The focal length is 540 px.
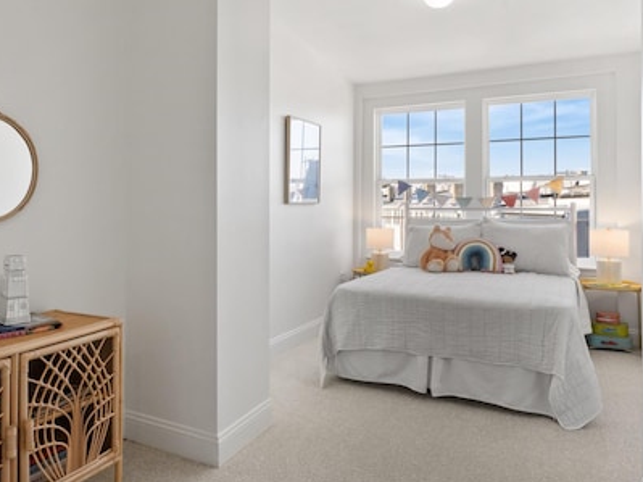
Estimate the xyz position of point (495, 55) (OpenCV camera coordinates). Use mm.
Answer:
(1539, -1660, 4877)

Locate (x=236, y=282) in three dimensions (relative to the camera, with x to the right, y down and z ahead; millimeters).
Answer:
(-400, 192, 2471)

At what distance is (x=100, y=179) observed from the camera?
239 cm

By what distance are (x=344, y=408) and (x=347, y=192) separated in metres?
2.99

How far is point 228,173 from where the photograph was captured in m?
2.38

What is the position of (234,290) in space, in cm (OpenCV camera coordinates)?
(-41, 23, 246)

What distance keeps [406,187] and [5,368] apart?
4.63 meters

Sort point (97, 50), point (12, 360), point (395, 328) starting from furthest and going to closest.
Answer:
point (395, 328) > point (97, 50) > point (12, 360)

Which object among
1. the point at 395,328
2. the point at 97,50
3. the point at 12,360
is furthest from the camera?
the point at 395,328

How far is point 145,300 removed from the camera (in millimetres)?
2512

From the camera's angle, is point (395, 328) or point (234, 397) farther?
point (395, 328)

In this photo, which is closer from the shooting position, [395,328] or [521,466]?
[521,466]

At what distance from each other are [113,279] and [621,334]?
13.0ft

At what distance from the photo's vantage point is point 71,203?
2.25 metres

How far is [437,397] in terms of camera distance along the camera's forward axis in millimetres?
3295

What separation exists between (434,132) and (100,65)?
3.98 m

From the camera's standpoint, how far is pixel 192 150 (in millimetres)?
2352

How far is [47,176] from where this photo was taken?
2146 mm

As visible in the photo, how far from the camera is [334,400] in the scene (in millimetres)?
3195

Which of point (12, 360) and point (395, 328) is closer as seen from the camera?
point (12, 360)

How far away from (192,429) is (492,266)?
288 centimetres

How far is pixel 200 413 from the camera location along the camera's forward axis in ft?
7.85

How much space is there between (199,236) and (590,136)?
13.8 feet
